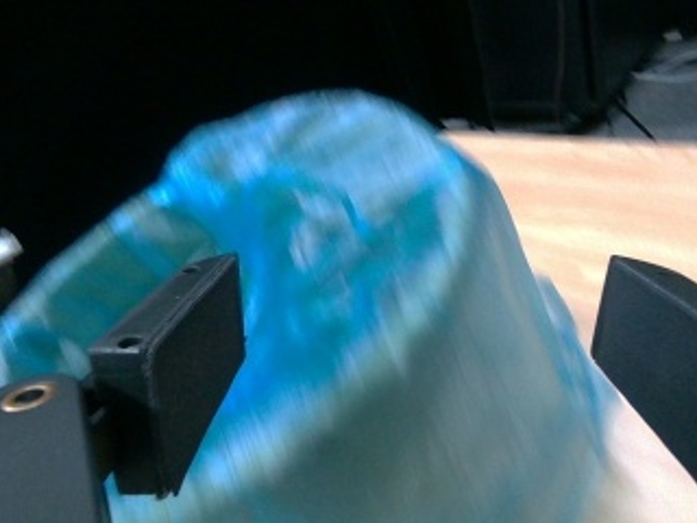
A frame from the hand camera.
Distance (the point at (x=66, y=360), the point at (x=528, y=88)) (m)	1.60
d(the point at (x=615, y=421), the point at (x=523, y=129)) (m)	1.54
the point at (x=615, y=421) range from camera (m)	0.27
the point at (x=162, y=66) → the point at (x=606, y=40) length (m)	1.30
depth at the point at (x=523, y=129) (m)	1.63
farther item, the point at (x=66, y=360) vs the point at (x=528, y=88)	point at (x=528, y=88)
